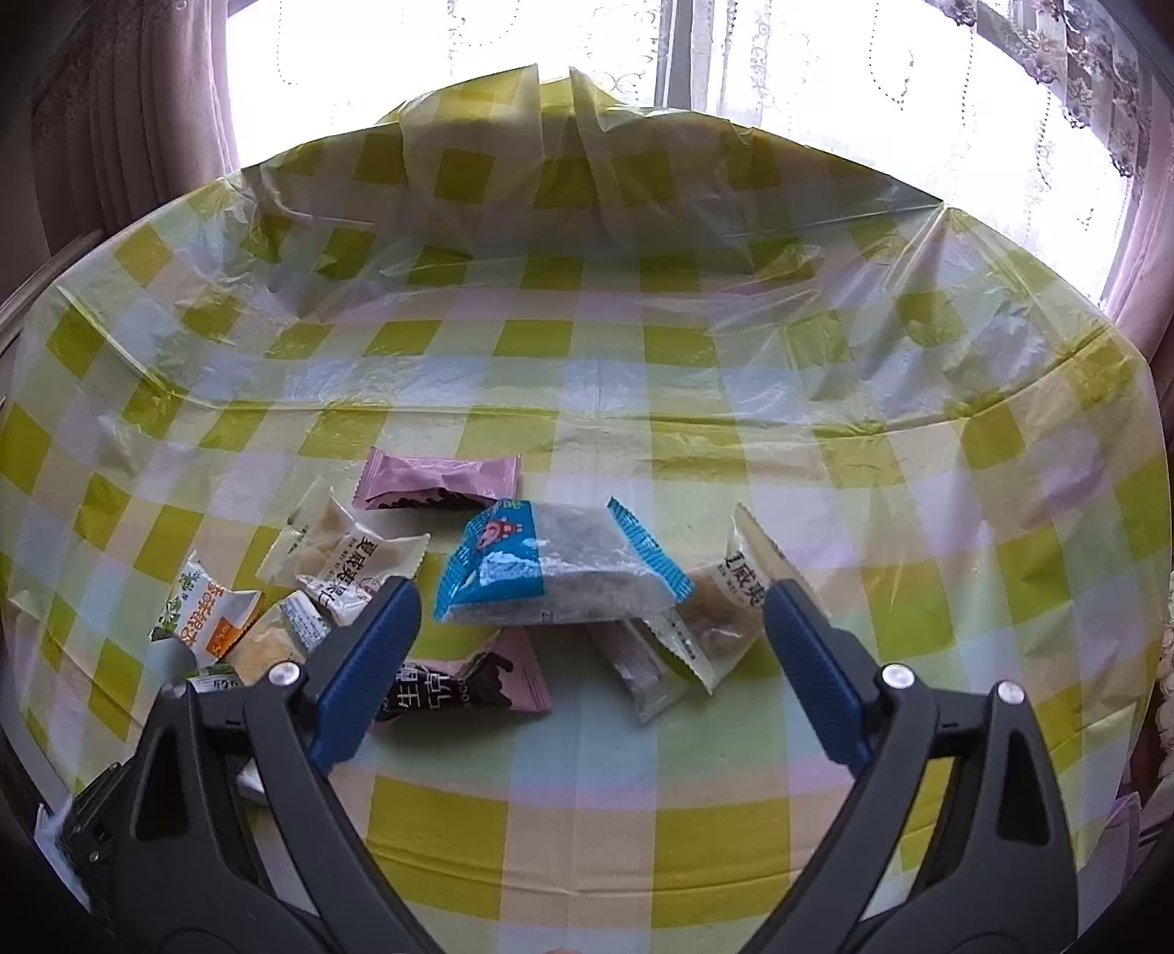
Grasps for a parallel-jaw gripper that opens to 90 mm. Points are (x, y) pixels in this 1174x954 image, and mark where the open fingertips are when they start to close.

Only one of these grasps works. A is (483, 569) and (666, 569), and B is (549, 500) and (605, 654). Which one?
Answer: B

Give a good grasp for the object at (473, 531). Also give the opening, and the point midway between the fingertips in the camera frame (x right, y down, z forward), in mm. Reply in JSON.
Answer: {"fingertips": [[563, 672], [572, 497]], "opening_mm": 84, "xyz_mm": [-11, 49, 183]}

